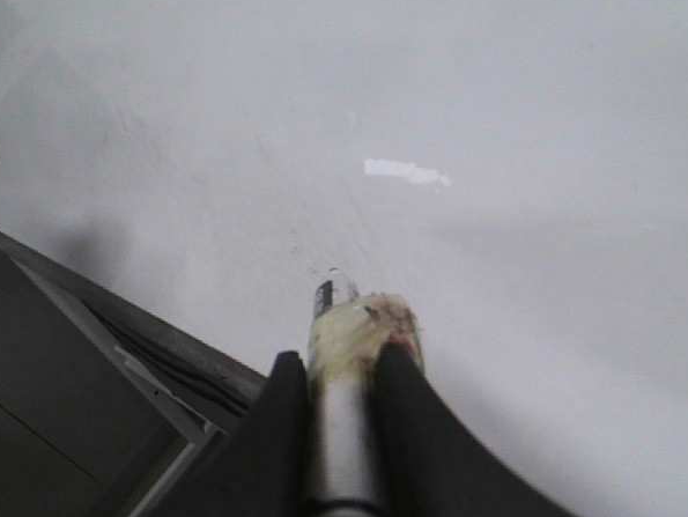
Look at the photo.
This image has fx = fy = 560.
the spot at pixel (205, 204) camera depth: 392 mm
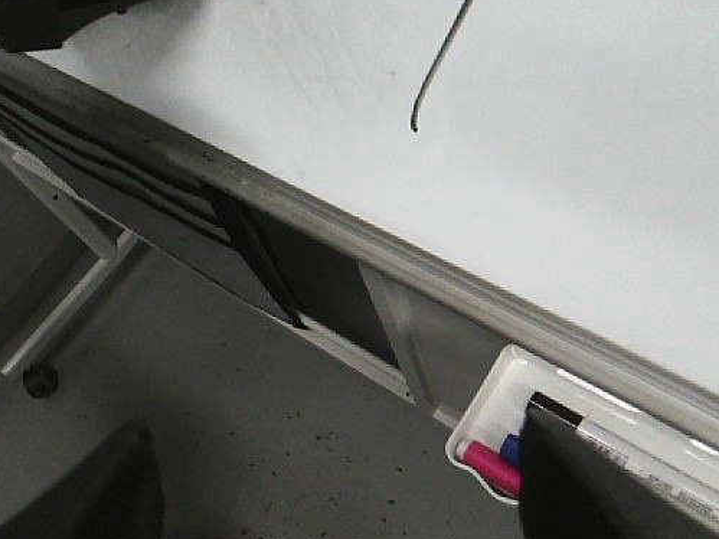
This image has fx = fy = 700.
the spot at pixel (221, 12) camera depth: 342 mm
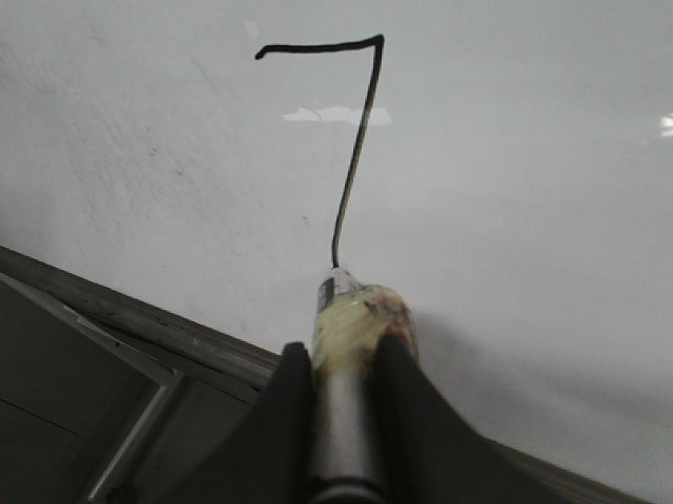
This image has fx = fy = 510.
the spot at pixel (216, 315) camera depth: 257 mm
